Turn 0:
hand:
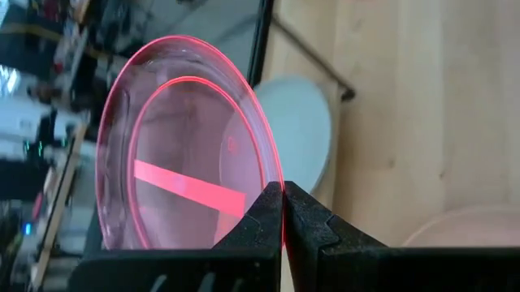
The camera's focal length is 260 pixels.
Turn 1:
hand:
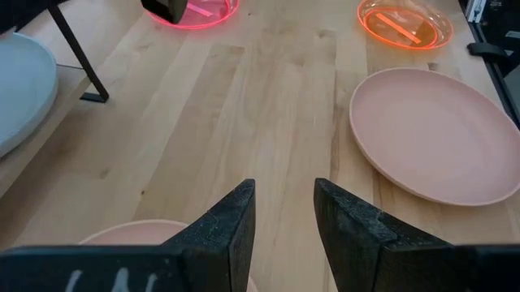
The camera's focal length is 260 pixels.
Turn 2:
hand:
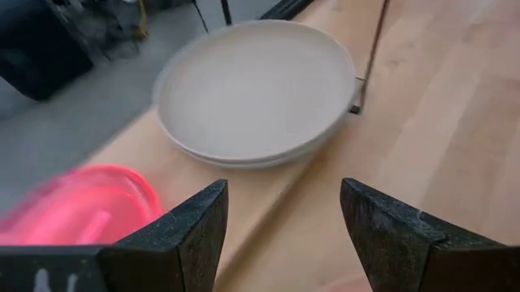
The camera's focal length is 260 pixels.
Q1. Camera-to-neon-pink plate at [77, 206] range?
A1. 23.4 centimetres

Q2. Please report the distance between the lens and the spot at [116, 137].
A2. 28.4 centimetres

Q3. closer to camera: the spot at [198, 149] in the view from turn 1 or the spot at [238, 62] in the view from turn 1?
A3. the spot at [198, 149] in the view from turn 1

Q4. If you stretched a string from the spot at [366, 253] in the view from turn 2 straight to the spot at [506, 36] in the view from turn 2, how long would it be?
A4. 44.2 centimetres

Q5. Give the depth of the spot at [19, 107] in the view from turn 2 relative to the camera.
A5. 188.5 centimetres

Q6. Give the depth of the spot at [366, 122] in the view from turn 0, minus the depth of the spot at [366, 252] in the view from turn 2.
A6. 23.9 centimetres

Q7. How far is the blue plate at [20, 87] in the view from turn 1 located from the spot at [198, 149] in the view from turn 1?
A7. 17.6 centimetres

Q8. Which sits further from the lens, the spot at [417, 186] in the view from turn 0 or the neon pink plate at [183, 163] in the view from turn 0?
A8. the spot at [417, 186] in the view from turn 0

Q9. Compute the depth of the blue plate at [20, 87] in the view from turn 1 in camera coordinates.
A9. 24.9 centimetres

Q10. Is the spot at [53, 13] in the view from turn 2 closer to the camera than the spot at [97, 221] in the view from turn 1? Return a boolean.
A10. false

